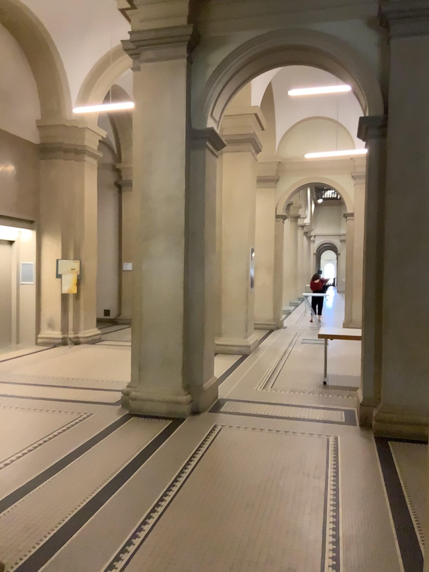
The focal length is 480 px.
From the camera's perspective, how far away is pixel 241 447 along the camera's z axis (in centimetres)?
433

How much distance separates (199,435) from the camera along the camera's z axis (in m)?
4.57

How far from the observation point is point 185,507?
323cm

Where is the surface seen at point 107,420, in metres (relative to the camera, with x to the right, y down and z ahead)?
(-1.10, 1.46, 4.95)

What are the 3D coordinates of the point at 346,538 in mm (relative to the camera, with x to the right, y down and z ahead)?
(804, 1567, 2891)

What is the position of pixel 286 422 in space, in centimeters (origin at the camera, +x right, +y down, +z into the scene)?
(75, 147, 492)

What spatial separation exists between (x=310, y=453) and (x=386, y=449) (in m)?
0.71

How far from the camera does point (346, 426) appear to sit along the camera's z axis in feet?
15.9

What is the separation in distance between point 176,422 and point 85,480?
4.73 ft

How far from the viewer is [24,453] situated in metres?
4.07

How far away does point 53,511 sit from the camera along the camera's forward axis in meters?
3.15

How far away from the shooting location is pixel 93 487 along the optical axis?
3.51 meters

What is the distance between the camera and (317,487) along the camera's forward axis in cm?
355

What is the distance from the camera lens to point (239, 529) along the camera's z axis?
9.71ft
